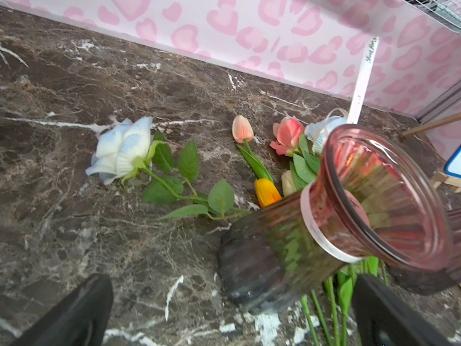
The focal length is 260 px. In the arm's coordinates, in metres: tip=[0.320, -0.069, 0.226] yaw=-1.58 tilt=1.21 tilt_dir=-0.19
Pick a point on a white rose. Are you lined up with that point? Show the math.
White rose: at (120, 148)
Spot straight below the gripper: (137, 341)
Offset right in the picture ≈ -0.063 m
Offset up in the picture ≈ 0.160 m
Picture right, in the arm's axes = (cos(yaw), sin(yaw)) = (cos(-1.58), sin(-1.58)) = (-0.009, -1.000)
Picture up, in the arm's axes = (-sin(yaw), cos(yaw)) = (1.000, -0.009)
Move = offset right · picture right + offset up · picture up = -0.063 · (-0.009, -1.000) + 0.160 · (1.000, -0.009) = (0.161, 0.062) m
New position = tip + move = (0.320, -0.069) + (0.161, 0.062) = (0.481, -0.007) m
Distance to move = √(0.161² + 0.062²) = 0.173 m
Lined up (within 0.02 m)? 0.173 ≥ 0.02, so no
